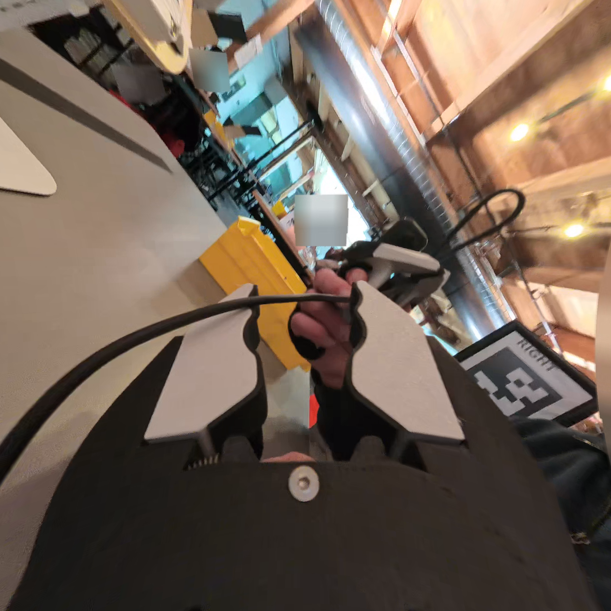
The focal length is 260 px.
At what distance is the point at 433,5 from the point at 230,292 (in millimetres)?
4329

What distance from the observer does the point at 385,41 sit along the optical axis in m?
3.18

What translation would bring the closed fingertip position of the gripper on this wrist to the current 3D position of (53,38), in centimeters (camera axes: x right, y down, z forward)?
(-158.0, -165.9, 146.3)

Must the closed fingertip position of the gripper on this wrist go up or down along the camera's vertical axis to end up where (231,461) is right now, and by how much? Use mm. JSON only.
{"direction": "down", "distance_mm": 44}

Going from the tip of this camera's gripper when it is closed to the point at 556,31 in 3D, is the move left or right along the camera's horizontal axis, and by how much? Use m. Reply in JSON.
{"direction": "right", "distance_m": 2.025}

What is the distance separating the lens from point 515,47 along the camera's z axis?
203.5cm

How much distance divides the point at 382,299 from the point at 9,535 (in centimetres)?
18.6

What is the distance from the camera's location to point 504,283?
407.3cm

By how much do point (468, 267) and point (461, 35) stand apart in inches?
106.69

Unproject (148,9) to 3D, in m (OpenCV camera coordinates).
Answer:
(-0.110, -0.209, 0.181)

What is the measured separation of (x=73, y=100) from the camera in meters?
0.39

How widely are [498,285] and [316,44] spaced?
15.019ft

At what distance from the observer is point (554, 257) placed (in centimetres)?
342.2

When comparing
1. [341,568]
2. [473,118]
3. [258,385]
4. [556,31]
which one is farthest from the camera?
[473,118]

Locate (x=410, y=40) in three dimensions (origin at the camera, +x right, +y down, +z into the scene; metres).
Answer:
(1.373, -3.476, 3.368)

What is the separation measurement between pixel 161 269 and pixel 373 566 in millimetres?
357

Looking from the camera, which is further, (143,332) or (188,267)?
(188,267)

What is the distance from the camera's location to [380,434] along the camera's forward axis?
0.214 feet

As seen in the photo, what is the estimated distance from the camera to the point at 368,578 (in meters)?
0.04

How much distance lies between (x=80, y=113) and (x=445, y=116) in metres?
3.90

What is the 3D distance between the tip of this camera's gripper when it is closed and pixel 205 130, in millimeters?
3685

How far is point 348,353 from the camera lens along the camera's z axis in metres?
0.28

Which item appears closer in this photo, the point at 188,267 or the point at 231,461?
the point at 231,461

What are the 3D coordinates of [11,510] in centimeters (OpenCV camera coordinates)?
(-12.8, 8.9, 11.2)

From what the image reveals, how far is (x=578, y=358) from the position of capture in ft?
11.16

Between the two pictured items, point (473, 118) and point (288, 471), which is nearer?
point (288, 471)

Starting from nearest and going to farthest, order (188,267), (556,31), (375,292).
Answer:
1. (375,292)
2. (188,267)
3. (556,31)
